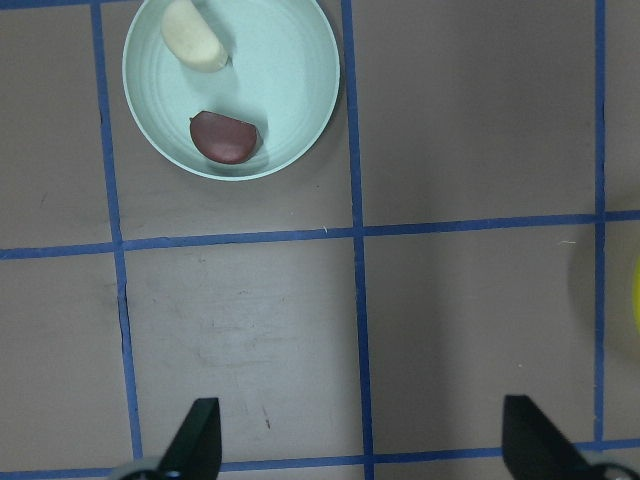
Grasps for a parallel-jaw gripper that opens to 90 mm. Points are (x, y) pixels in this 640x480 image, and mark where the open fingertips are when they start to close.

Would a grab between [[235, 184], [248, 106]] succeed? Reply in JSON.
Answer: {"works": false, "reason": "blocked"}

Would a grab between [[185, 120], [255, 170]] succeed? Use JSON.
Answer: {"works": true}

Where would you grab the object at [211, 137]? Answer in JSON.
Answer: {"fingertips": [[184, 124], [266, 155]]}

